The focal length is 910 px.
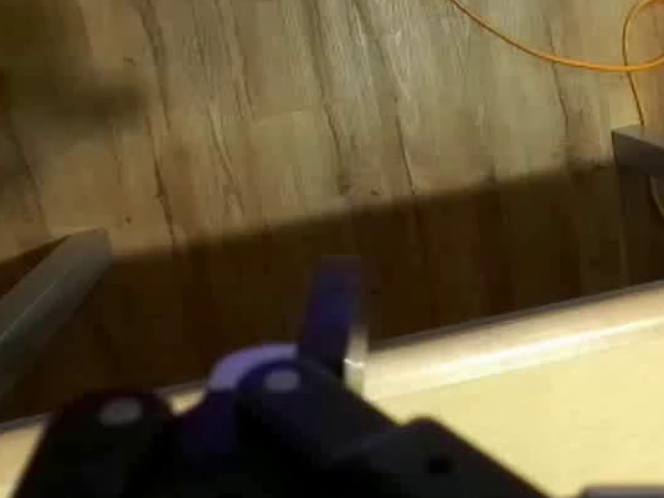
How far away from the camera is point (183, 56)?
1.314 metres

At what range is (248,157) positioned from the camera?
1352 mm

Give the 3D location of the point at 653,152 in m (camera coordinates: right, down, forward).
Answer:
(0.444, -0.134, 1.212)

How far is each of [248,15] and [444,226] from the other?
42.4 centimetres

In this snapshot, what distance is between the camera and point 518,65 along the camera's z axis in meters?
1.327

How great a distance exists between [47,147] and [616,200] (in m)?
0.844

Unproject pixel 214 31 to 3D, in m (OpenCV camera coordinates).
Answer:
(-0.164, -0.309, 1.307)

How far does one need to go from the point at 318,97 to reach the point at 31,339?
1.788 feet

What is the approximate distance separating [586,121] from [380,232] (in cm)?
35.9

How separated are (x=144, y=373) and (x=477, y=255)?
53.4cm

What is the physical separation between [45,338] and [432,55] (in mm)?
657

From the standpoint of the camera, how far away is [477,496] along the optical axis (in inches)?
3.44

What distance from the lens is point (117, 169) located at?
1350 millimetres

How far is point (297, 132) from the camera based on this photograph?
134.5cm

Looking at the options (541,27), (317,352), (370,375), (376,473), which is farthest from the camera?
(541,27)

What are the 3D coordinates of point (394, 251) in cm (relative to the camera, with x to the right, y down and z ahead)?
(9.6, 0.3, 139.4)

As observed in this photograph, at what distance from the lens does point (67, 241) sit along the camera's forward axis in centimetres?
132.9

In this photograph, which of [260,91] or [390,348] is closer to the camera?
[390,348]

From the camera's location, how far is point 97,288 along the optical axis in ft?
4.567

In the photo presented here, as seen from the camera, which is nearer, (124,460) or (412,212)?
(124,460)

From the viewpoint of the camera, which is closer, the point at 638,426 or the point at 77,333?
the point at 638,426

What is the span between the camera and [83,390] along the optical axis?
4.685 ft

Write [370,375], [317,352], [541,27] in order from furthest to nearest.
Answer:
[541,27] > [370,375] > [317,352]
